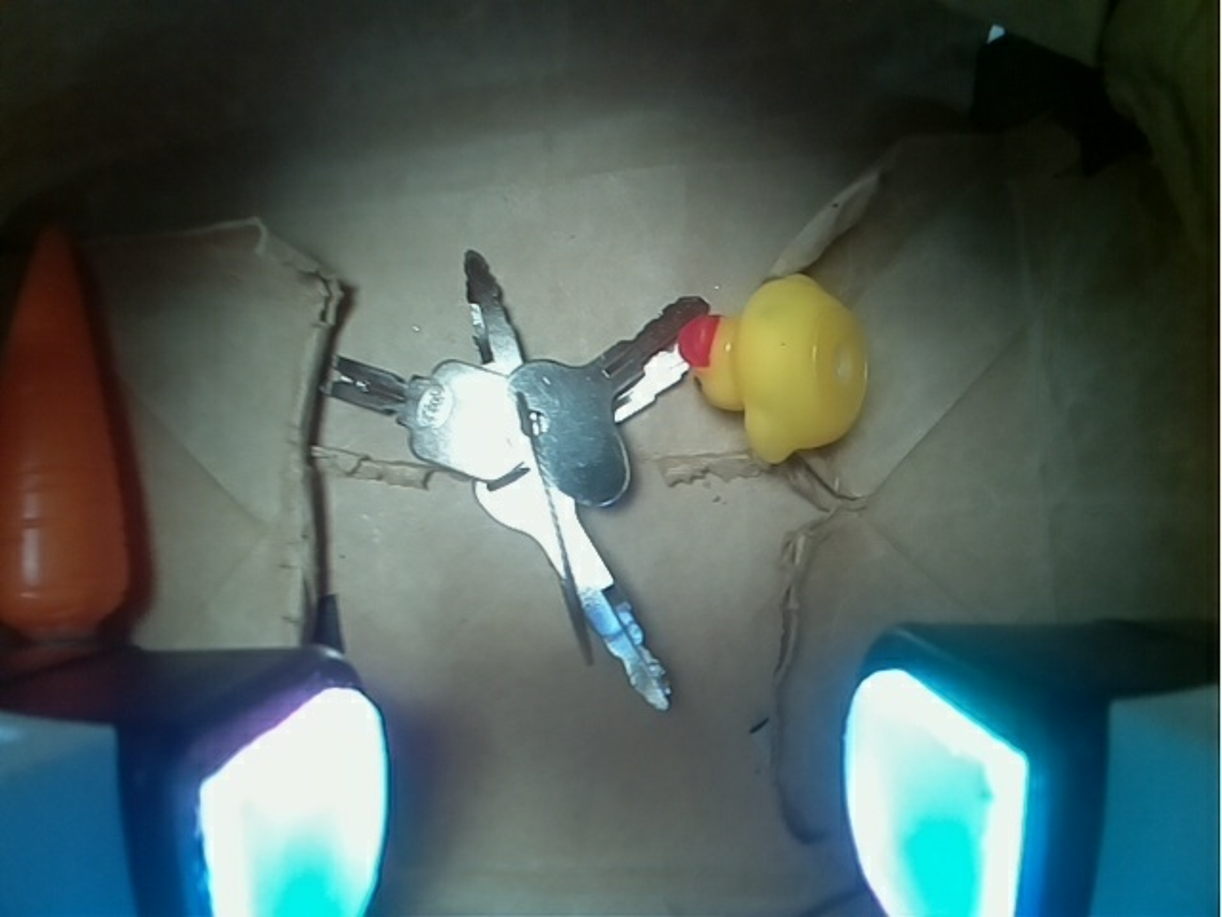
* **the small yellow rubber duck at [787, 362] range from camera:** 0.107m
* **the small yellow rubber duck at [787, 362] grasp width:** 0.029m
